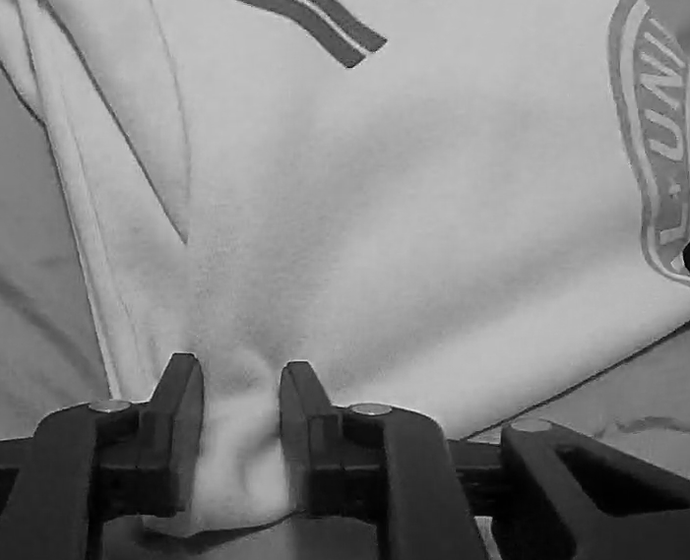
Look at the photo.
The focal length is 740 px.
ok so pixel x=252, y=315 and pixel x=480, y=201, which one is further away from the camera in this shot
pixel x=480, y=201
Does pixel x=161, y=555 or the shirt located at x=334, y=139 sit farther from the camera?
shirt located at x=334, y=139
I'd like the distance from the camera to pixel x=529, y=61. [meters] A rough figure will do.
0.22
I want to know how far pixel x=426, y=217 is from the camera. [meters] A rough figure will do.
0.18
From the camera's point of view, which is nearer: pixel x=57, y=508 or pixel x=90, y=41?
pixel x=57, y=508
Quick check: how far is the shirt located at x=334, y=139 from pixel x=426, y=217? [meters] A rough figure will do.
0.03
